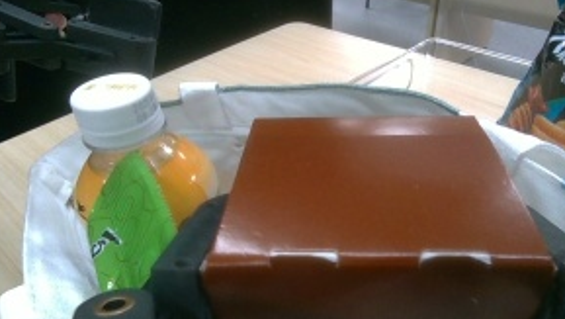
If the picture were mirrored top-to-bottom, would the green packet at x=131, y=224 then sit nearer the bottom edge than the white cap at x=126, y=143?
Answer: no
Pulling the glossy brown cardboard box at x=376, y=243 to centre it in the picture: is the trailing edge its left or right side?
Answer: right
